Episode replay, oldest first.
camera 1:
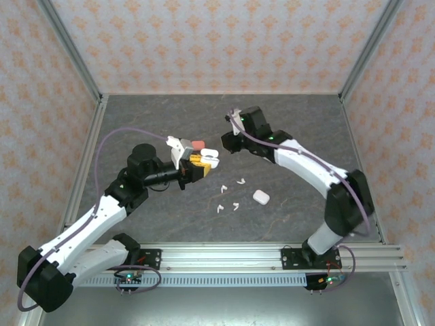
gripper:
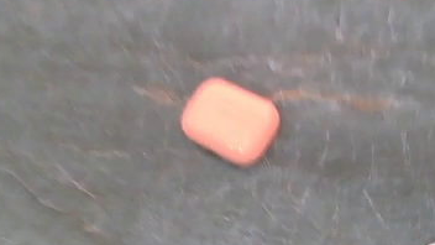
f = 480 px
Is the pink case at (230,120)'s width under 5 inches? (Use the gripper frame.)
Yes.
